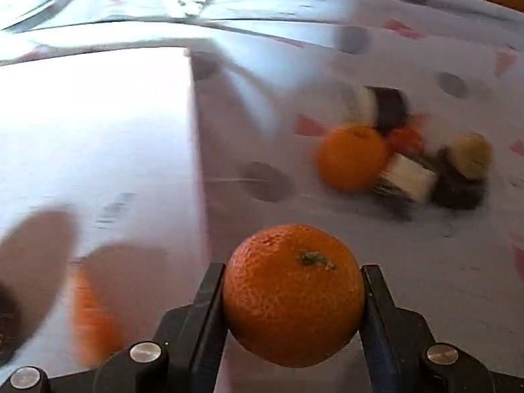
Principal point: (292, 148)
Can you work out the 3D position of the mandarin relative to the camera? Please use x right, y forward, z up and give the numbers in cm. Answer: (0.1, 9.4, -3.0)
